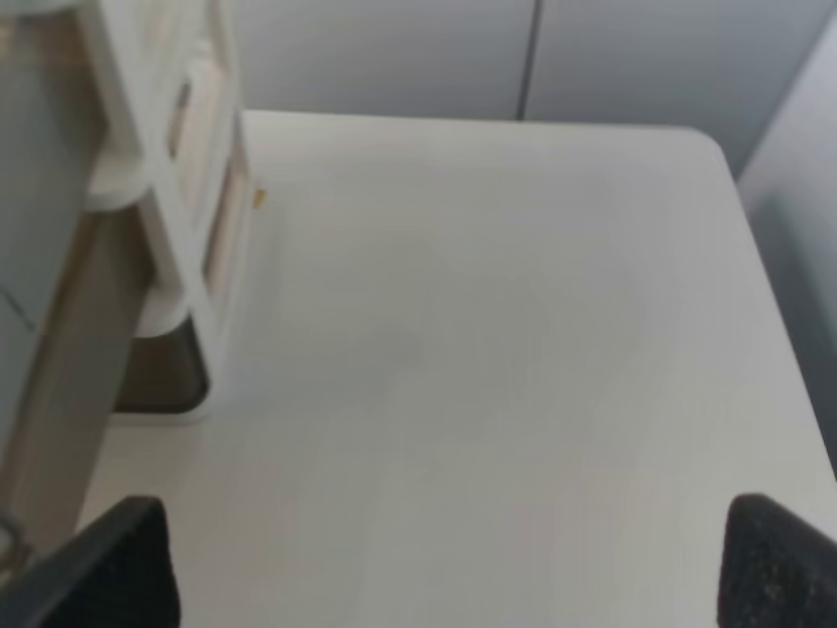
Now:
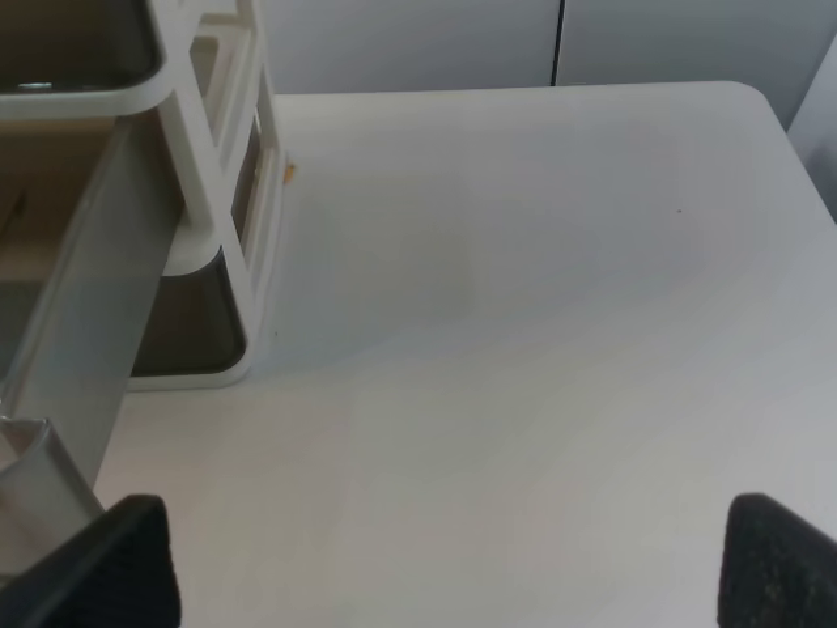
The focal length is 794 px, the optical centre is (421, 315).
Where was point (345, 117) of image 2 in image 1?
[316, 140]
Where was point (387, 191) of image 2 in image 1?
[353, 224]
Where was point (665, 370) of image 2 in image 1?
[598, 427]
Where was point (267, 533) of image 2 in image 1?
[222, 573]
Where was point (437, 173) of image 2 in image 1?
[402, 208]
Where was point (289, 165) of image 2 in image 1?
[259, 190]
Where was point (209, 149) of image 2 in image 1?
[183, 218]
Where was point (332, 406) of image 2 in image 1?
[289, 448]
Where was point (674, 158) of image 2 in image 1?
[627, 207]
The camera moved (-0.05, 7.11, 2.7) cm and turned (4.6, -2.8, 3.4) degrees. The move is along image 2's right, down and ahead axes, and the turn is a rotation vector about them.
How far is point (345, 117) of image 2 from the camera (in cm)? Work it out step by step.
Same point in image 1: (316, 140)
Lens distortion: small
With the camera's turn undone = (316, 140) rotated by (-4.6, 2.8, -3.4) degrees = (348, 212)
Parallax in y = 212 - 117 = 95 px
Pixels from centre = 212 - 315 = -103 px
Depth = (focal length · move down - pixels from centre · move ahead) / parallax = (794 · 7.11 - (-103) · 2.7) / 95 = (5645.34 - (-278.1)) / 95 = 5923.44 / 95 = 62.4 cm
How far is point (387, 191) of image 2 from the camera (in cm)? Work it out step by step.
Same point in image 1: (353, 224)
Lens distortion: small
With the camera's turn undone = (353, 224) rotated by (-4.6, 2.8, -3.4) degrees = (389, 291)
Parallax in y = 291 - 191 = 100 px
Pixels from centre = 291 - 315 = -24 px
Depth = (focal length · move down - pixels from centre · move ahead) / parallax = (794 · 7.11 - (-24) · 2.7) / 100 = (5645.34 - (-64.8)) / 100 = 5710.14 / 100 = 57.1 cm
